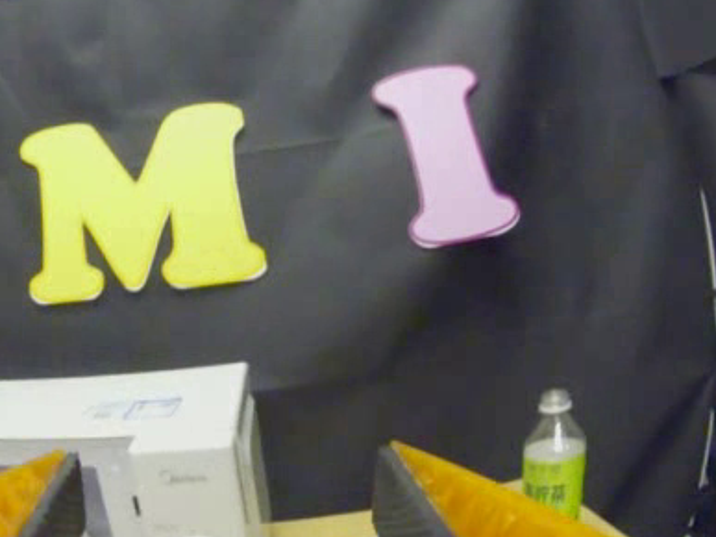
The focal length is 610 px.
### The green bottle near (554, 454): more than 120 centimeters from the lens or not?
no

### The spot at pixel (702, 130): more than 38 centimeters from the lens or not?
yes

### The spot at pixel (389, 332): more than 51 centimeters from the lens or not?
yes

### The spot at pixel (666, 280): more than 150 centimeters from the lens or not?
no

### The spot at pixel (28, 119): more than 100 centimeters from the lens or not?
no

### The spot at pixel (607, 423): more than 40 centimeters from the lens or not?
yes

